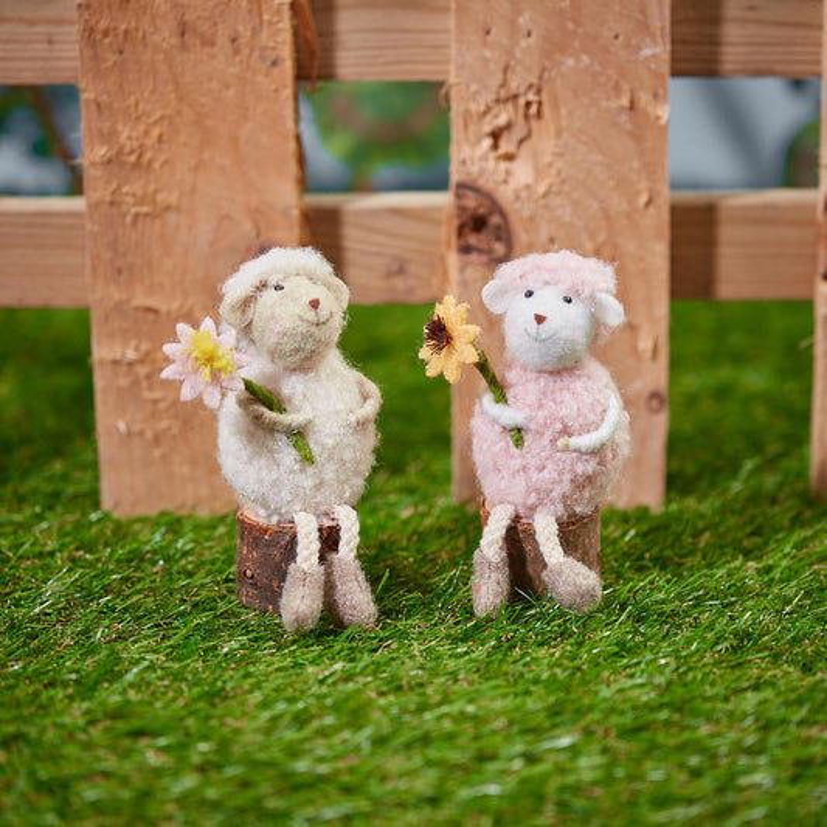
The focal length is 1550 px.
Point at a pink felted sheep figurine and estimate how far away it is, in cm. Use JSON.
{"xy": [550, 421], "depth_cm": 48.6}
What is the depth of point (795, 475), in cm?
63.9
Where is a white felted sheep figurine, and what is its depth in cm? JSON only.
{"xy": [315, 408], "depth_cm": 48.6}
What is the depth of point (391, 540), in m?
0.56
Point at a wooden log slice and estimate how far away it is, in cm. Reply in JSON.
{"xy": [532, 557], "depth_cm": 49.8}
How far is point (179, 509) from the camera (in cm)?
59.7
